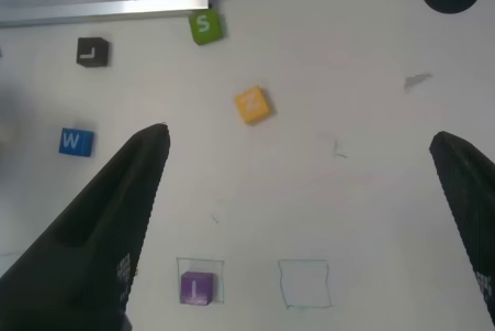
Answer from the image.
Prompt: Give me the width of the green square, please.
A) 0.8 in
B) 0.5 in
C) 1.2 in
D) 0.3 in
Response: C)

